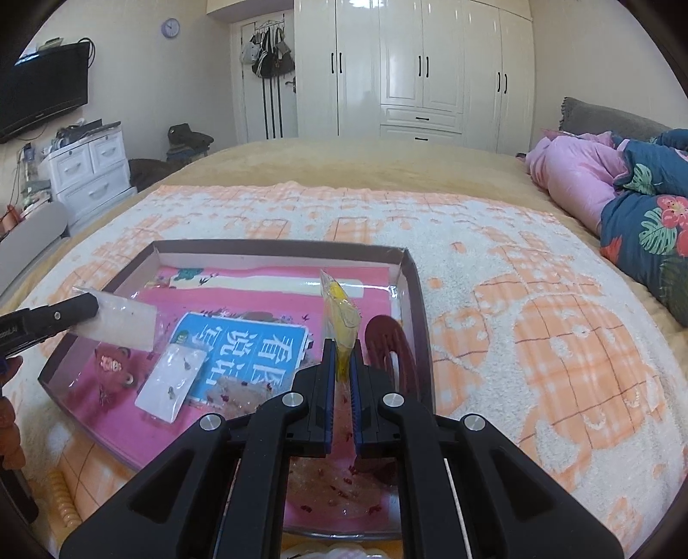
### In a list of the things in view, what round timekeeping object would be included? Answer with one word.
Clock

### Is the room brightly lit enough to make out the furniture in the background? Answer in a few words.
Yes, it's well lit

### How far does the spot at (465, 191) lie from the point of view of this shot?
20.8 inches.

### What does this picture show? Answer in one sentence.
Black gripper jaws reach over an open pink-lined box of small items, which sits on an orange-and-white blanket on a bed, with white wardrobes behind.

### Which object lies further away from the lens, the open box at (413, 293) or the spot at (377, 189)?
The spot at (377, 189).

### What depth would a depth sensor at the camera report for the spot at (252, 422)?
2.5 inches.

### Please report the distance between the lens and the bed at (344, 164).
27.8 inches.

